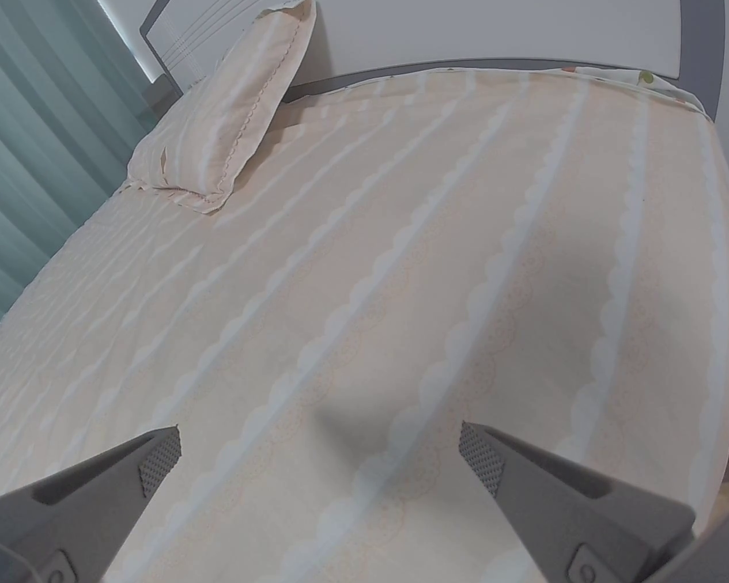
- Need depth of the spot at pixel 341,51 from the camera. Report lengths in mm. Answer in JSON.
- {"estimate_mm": 471}
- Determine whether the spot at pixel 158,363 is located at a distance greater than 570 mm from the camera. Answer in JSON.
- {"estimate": false}
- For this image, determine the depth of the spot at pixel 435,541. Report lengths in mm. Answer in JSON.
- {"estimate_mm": 113}
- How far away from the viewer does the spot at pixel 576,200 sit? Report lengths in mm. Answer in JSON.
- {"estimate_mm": 211}
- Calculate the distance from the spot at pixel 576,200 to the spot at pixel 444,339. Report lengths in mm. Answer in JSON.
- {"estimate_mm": 162}
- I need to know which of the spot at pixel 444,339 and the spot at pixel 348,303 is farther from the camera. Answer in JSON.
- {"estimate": "spot at pixel 348,303"}
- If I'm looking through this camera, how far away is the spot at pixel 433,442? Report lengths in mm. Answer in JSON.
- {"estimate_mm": 143}
